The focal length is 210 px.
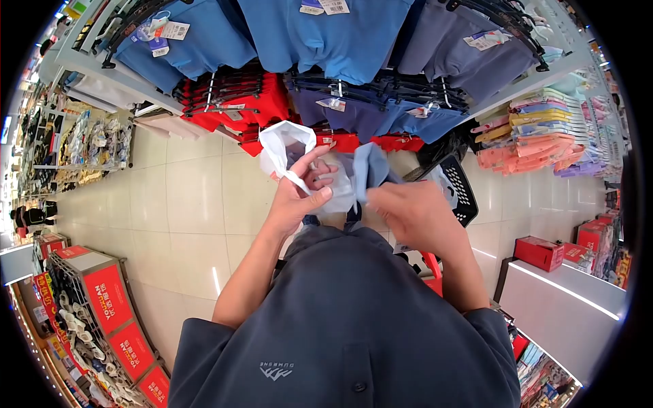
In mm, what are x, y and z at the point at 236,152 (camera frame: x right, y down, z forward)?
(-589, -365, 1431)

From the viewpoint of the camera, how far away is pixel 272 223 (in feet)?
1.071

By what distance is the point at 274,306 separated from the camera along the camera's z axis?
27.2cm

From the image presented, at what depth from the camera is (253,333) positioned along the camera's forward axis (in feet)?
0.724

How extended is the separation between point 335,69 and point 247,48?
22.9 centimetres

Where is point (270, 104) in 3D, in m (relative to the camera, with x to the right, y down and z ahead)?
(-0.153, -0.320, 0.620)

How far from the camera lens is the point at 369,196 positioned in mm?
245

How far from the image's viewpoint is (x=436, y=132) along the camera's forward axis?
756 millimetres

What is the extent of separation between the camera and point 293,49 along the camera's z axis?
0.417 meters

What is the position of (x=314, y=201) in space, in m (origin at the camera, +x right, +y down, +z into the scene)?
(-0.003, -0.002, 0.297)

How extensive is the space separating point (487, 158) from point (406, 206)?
1044mm

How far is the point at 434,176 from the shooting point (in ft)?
3.365

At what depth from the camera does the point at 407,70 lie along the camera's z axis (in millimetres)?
434

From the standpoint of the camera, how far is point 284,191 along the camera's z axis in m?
0.325

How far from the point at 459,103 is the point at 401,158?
81.0 cm

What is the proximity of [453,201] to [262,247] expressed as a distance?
117.9cm
